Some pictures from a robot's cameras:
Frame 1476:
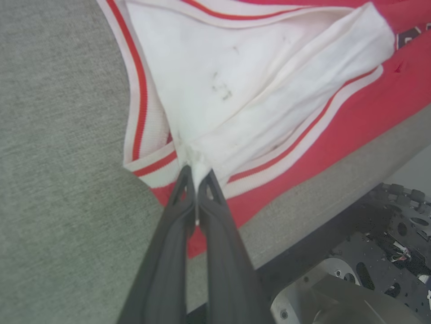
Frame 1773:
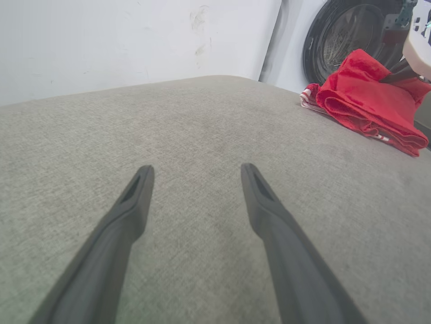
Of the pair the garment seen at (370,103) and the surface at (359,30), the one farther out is the surface at (359,30).
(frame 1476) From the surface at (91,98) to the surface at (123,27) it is 0.043 meters.
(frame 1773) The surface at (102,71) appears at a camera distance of 0.476 meters.
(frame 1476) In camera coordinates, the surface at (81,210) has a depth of 0.104 meters.
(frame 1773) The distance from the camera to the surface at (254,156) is 0.204 meters.
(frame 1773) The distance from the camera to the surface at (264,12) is 0.874 meters.
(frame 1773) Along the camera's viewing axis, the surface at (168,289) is 0.099 meters out.
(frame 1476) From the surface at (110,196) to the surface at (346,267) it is 0.435 meters.
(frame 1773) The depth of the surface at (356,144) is 0.284 meters.
